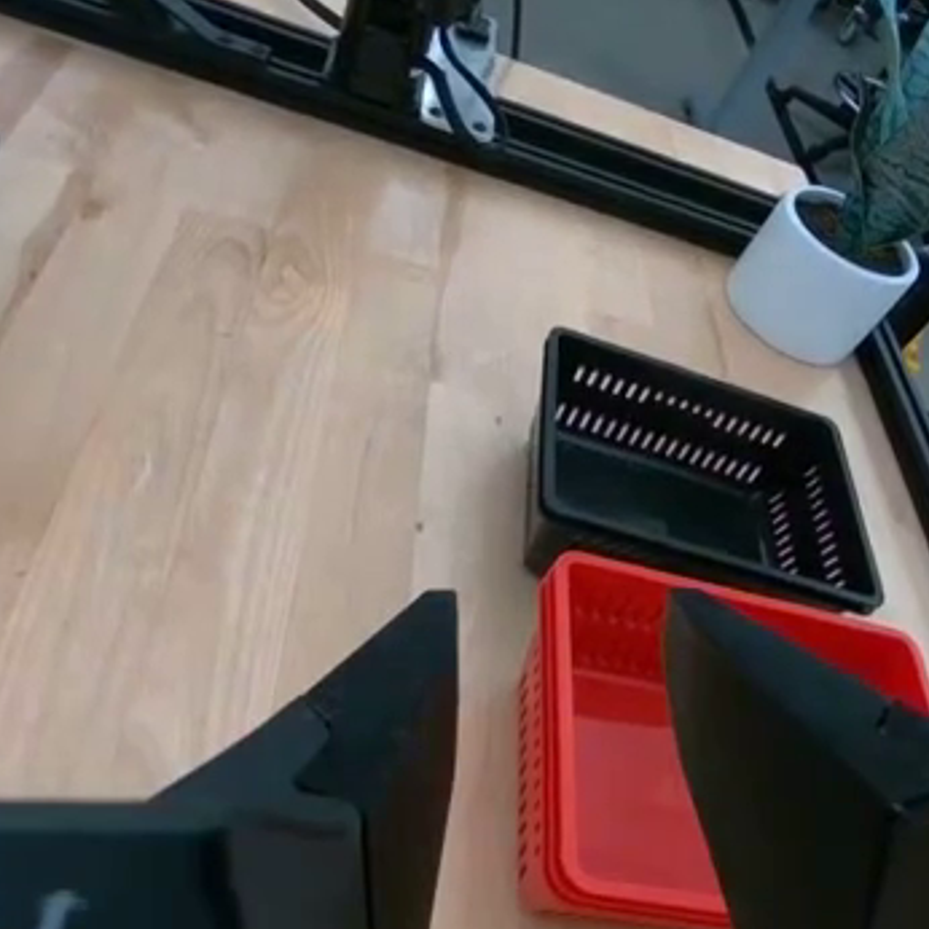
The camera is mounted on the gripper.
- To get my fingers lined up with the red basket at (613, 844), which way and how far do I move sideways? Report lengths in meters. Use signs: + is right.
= 0.039
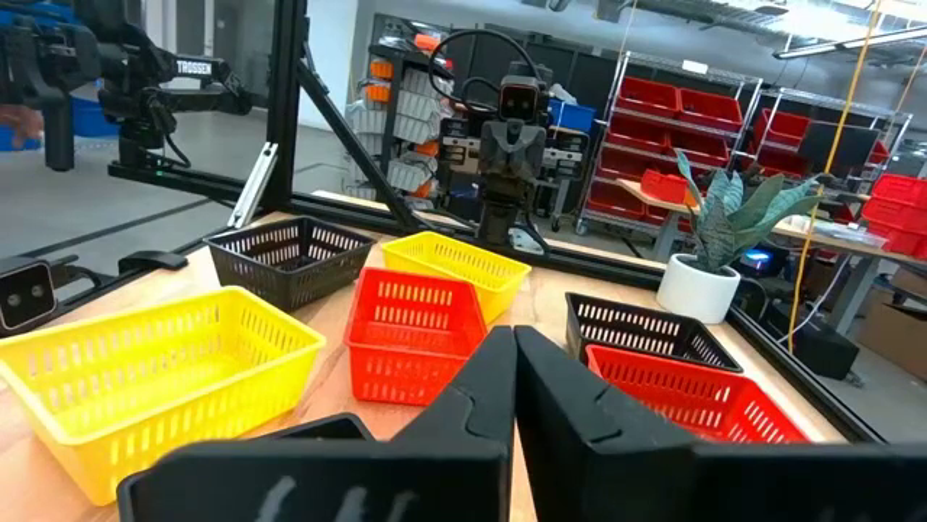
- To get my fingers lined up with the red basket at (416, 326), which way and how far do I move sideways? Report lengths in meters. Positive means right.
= -0.060
